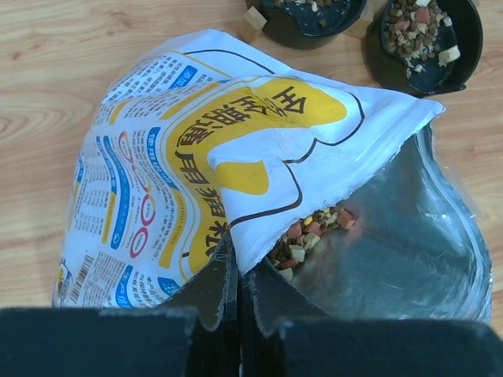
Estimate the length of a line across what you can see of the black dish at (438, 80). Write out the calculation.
Physical span ≈ 13.1 cm
Opposite edges: (366, 41), (481, 41)
Apparent span = 481 - 366 = 115 px
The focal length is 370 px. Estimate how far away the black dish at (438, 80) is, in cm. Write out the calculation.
Distance from the camera = focal length · physical span / apparent span = 370 · 13.1 / 115 = 42.1 cm
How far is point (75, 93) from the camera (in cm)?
38.6
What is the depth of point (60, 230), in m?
0.39
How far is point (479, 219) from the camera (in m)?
0.48
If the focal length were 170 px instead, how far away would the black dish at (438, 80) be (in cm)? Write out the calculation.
Distance from the camera = focal length · physical span / apparent span = 170 · 13.1 / 115 = 19.4 cm
